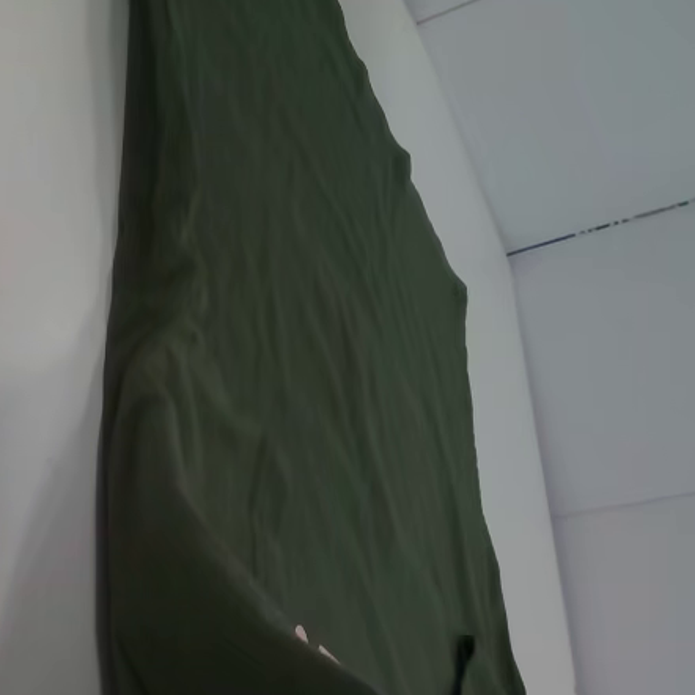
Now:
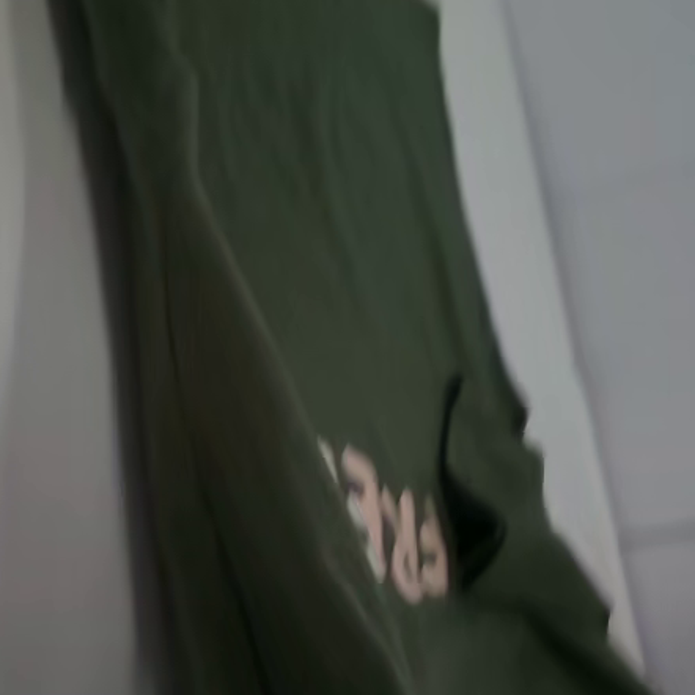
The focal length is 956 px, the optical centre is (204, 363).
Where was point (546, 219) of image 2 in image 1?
[553, 554]
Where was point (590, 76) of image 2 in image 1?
[598, 419]
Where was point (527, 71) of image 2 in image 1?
[536, 406]
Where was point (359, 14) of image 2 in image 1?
[400, 348]
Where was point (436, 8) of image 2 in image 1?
[463, 344]
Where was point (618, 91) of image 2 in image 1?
[626, 439]
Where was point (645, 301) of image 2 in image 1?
[654, 656]
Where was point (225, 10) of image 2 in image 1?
[292, 341]
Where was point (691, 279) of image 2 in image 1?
out of view
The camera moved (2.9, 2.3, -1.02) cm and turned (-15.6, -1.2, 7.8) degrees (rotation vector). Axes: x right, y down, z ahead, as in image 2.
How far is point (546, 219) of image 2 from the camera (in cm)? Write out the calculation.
In image 1: (553, 554)
Lens distortion: small
Corrected for the turn = (553, 554) rotated by (15.6, 1.2, -7.8) degrees = (577, 242)
Parallax in x = 577 − 546 = 31 px
Pixels from centre = 577 − 204 = 373 px
Depth = (focal length × move right − pixels from centre × move ahead) ÷ parallax = (956 × 2.9 − 373 × (-1.02)) ÷ 31 = (2772.4 − (-380.46)) ÷ 31 = 3152.86 ÷ 31 = 101.7 cm
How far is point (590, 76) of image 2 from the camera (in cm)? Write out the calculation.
In image 1: (598, 419)
Lens distortion: small
Corrected for the turn = (598, 419) rotated by (15.6, 1.2, -7.8) degrees = (620, 97)
Parallax in x = 620 − 590 = 30 px
Pixels from centre = 620 − 204 = 416 px
Depth = (focal length × move right − pixels from centre × move ahead) ÷ parallax = (956 × 2.9 − 416 × (-1.02)) ÷ 30 = (2772.4 − (-424.32)) ÷ 30 = 3196.72 ÷ 30 = 106.6 cm
